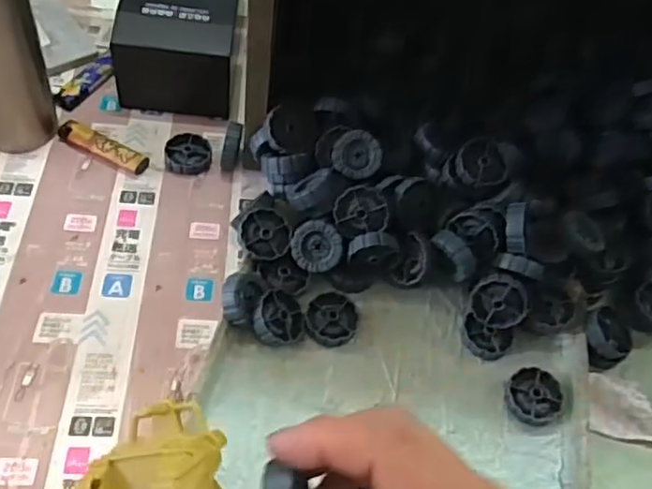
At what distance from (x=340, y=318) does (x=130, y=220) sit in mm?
186

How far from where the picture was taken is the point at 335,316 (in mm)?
463

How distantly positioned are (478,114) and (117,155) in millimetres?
311

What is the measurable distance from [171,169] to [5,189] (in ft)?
0.427

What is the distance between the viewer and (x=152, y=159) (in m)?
0.542

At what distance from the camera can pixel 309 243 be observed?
0.468 m

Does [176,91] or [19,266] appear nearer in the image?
[19,266]

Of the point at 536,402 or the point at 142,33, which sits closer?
the point at 536,402

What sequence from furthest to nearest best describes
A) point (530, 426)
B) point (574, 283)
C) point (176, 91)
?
point (176, 91), point (574, 283), point (530, 426)

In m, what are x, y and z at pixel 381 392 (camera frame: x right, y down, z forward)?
(0.039, 0.103, 0.442)

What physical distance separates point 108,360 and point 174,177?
170 millimetres

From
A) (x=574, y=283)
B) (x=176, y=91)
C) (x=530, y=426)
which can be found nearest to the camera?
(x=530, y=426)

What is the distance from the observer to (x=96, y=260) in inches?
18.93

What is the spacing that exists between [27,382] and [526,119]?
44.6 centimetres

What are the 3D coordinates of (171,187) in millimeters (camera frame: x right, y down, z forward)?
(-128, -47, 530)

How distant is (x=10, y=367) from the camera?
42.4cm

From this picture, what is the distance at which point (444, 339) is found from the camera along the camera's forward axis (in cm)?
47.4

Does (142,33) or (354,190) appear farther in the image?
(142,33)

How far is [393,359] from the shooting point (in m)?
0.459

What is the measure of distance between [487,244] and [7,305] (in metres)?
0.345

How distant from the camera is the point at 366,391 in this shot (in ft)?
1.445

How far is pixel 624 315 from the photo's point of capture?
1.596ft

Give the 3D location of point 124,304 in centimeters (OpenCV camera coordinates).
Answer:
(-14.6, 4.4, 46.3)
